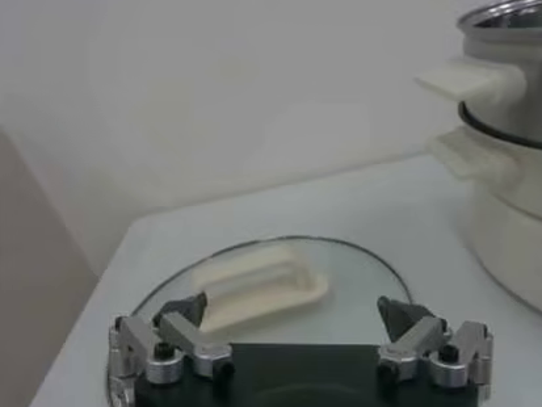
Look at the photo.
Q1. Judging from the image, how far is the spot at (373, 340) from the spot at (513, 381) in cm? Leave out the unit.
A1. 10.3

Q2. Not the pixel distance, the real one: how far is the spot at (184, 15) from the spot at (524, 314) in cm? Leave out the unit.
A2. 52.0

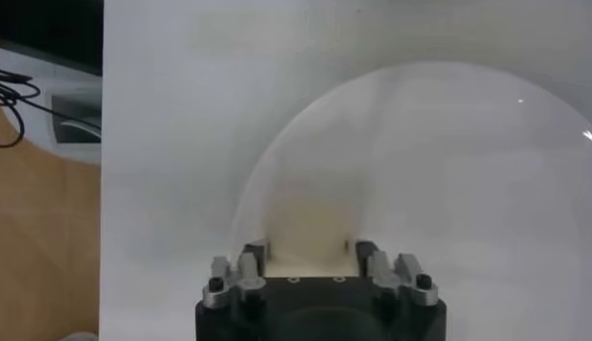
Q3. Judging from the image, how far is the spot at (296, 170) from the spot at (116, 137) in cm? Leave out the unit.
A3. 15.9

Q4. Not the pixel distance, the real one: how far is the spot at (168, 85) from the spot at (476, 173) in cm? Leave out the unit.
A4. 26.3

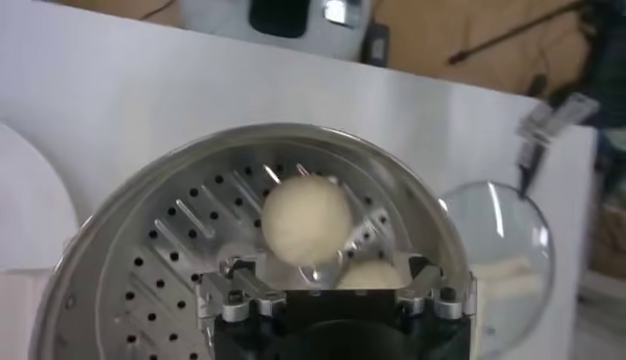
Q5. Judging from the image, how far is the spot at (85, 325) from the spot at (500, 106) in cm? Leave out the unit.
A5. 59.8

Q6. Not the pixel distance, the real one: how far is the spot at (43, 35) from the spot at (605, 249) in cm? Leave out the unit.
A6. 188.1

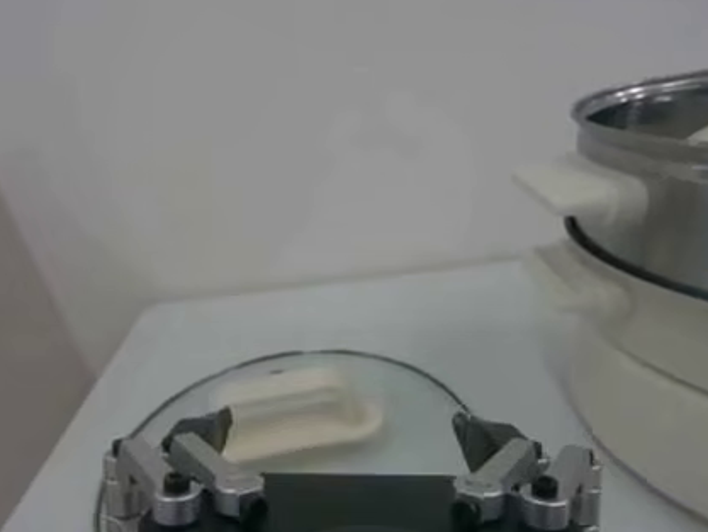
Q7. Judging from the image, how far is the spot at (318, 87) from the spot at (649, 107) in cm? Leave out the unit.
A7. 32.2

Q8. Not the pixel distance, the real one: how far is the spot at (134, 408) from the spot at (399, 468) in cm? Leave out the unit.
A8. 24.9

